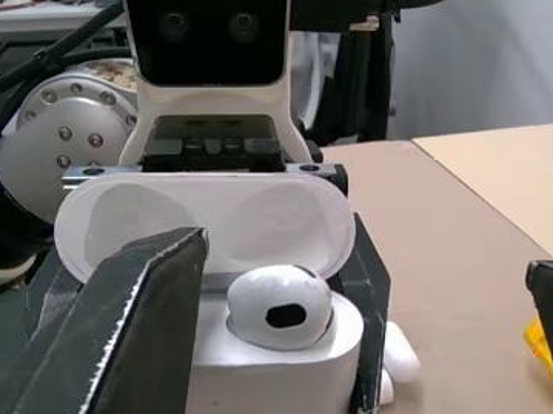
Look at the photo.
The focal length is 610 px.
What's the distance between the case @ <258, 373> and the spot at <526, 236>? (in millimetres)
488 mm
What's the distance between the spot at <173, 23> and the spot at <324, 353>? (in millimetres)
83 mm
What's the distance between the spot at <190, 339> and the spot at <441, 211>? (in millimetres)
528 mm
